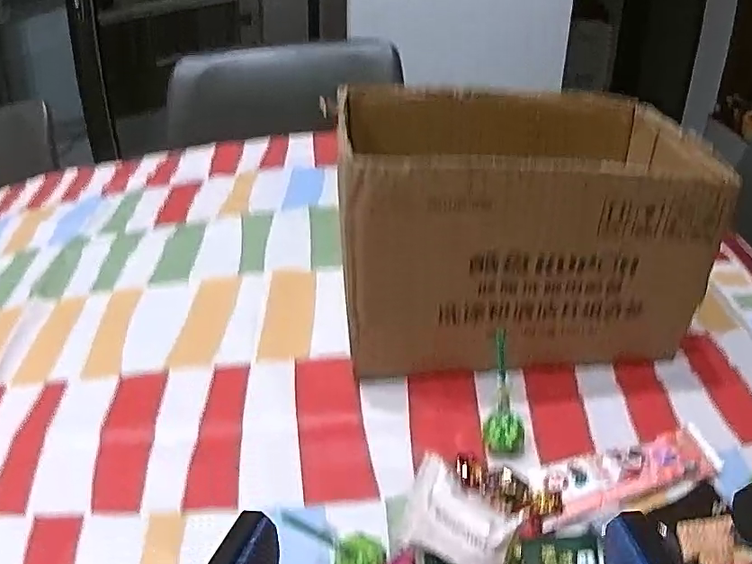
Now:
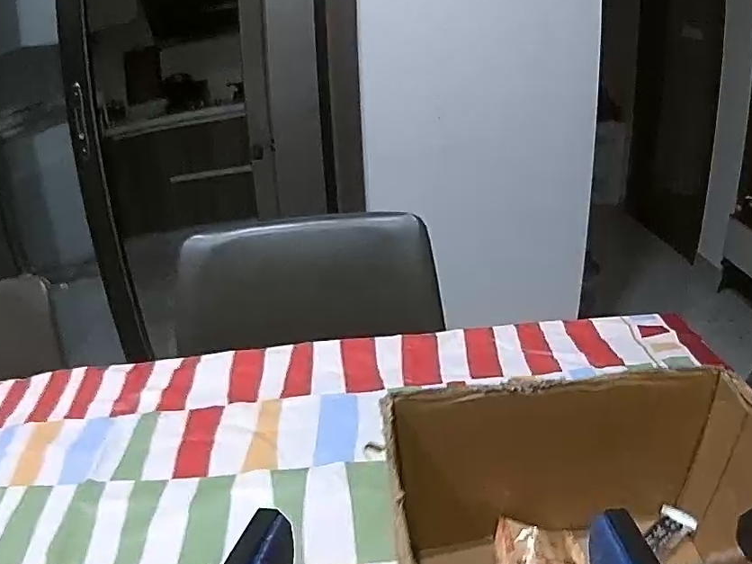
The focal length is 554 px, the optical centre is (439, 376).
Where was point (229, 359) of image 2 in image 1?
[212, 149]
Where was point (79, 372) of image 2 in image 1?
[72, 171]
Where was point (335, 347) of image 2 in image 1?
[309, 136]
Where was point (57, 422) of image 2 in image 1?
[49, 207]
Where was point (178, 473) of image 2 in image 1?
[158, 223]
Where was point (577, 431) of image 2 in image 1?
[505, 140]
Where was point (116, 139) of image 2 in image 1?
[104, 25]
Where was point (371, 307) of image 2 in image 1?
hidden
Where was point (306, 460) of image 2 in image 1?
[274, 205]
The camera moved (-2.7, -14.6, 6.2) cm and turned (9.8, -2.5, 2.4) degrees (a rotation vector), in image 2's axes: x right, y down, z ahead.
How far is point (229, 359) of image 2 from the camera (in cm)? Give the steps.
Match in image 1: (212, 149)
Lens distortion: too large to triangulate
Estimated depth ≈ 62.5 cm
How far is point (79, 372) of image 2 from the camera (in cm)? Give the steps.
Match in image 1: (72, 171)
Lens distortion: too large to triangulate
Estimated depth ≈ 60.5 cm
